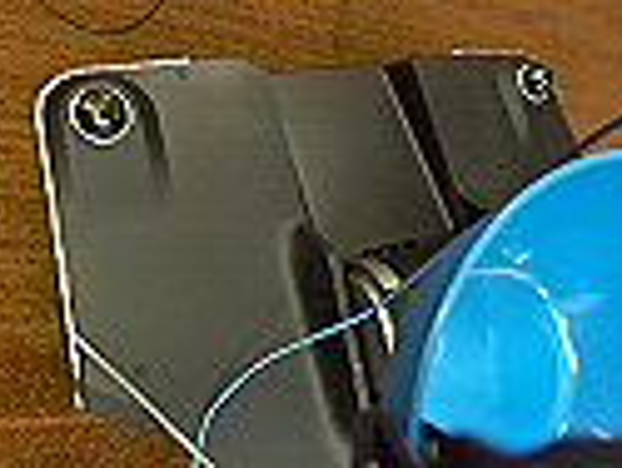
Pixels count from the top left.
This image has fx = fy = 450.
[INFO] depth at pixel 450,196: 53.5 cm
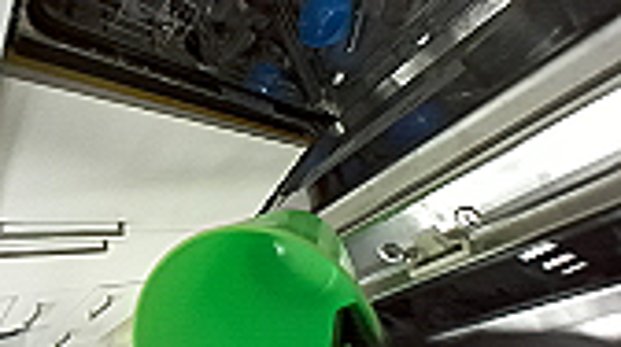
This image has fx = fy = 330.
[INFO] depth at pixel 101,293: 103.5 cm
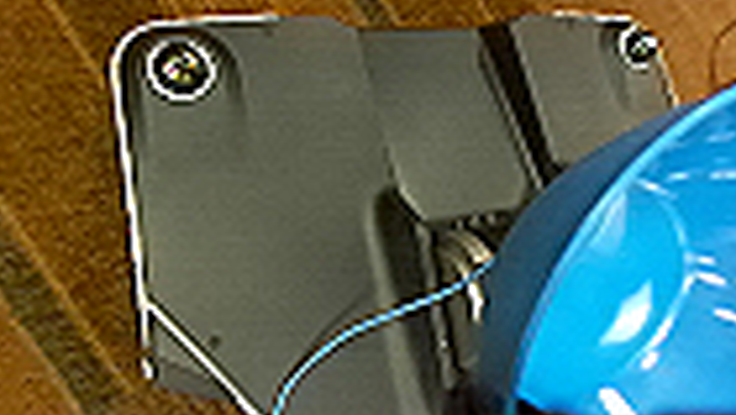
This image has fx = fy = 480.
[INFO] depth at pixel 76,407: 63.5 cm
